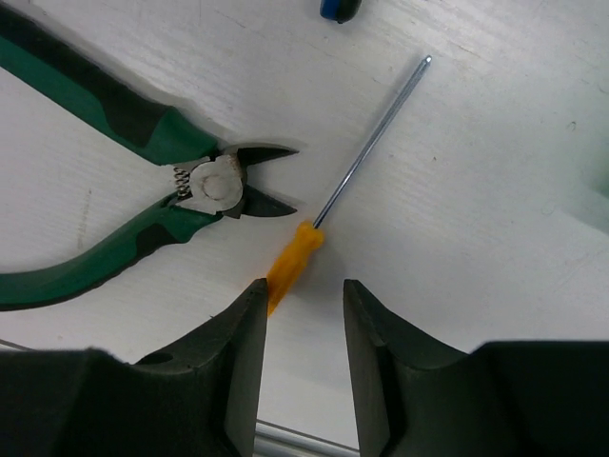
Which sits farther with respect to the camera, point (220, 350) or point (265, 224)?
point (265, 224)

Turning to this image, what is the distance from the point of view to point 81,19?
0.366 ft

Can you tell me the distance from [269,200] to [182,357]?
71 mm

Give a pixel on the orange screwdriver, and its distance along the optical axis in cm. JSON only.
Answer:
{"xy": [297, 249], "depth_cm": 14.7}

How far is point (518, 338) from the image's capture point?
171mm

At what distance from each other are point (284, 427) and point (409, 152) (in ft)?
0.54

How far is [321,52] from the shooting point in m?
0.12

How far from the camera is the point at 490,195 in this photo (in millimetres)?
136

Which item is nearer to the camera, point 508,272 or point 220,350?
point 220,350

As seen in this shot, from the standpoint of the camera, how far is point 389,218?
0.465 ft

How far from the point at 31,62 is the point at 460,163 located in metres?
0.14

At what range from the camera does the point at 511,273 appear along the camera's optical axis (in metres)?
0.15

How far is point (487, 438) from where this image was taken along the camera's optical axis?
0.126 ft

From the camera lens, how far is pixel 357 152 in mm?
130

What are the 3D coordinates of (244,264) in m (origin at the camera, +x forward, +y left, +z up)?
(0.154, 0.027, -0.014)

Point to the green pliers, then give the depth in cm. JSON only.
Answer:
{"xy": [175, 139], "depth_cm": 11.7}

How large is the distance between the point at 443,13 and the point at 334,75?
36 millimetres

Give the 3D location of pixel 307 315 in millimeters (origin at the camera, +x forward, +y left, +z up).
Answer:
(166, 1, -38)

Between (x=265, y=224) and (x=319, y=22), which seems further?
(x=265, y=224)
